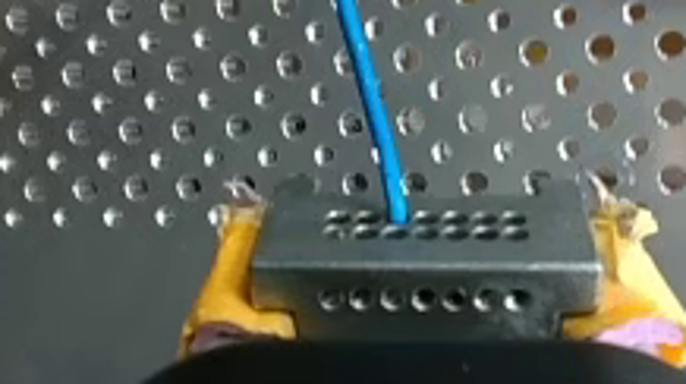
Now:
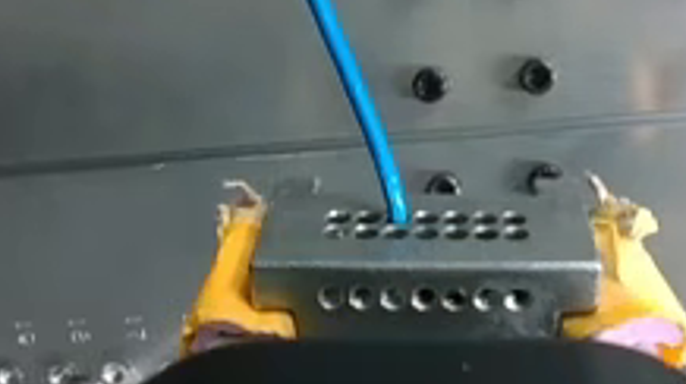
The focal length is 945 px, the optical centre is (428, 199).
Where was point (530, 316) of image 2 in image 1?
moved
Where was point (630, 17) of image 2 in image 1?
out of view
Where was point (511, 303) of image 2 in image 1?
moved
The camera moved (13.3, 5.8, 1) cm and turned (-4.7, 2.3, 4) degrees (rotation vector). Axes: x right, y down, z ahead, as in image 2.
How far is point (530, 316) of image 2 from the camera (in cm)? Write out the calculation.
Match in image 1: it moved, so can't triangulate
Depth by eye: about 11.8 cm
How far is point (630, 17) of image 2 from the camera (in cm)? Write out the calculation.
Match in image 1: out of view, so can't triangulate
Depth by eye: about 25.5 cm
